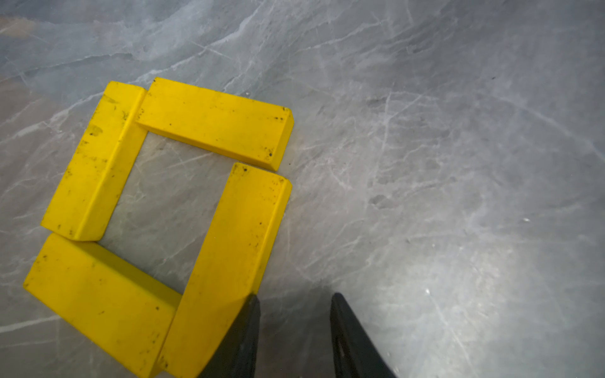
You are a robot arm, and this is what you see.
Pick the farther one: the surface at (x=118, y=110) or the yellow block at (x=242, y=258).
Options: the yellow block at (x=242, y=258) | the surface at (x=118, y=110)
the surface at (x=118, y=110)
Measure the yellow block at (x=242, y=258) to the surface at (x=124, y=273), straight line.
Options: 2.5 in | 1.1 in | 1.7 in
2.5 in
Looking at this photo, is the surface at (x=536, y=288) farther from the camera than the surface at (x=352, y=81)?
Options: No | Yes
No
